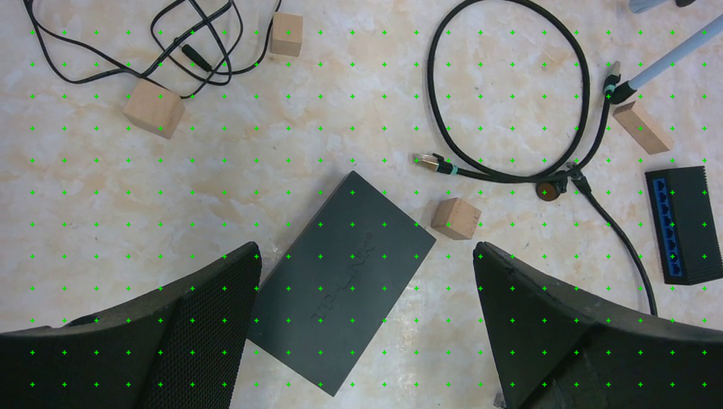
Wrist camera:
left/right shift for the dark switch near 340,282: 2 cm left
